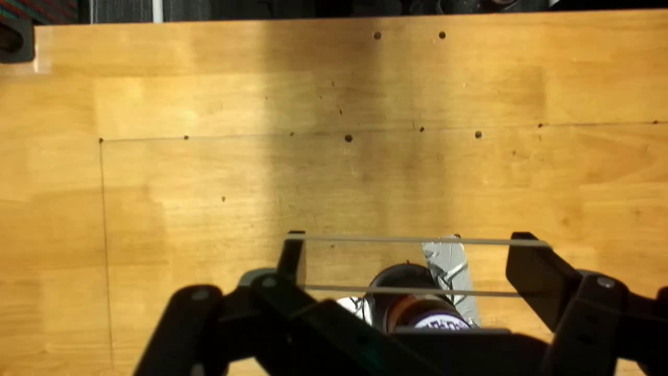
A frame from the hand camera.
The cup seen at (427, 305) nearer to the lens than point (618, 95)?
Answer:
Yes.
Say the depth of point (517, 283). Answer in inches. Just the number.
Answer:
6.0
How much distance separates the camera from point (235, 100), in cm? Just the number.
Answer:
46.7
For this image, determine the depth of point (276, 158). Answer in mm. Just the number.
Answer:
467
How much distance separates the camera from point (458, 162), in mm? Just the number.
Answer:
469
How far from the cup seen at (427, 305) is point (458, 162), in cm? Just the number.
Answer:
19.4
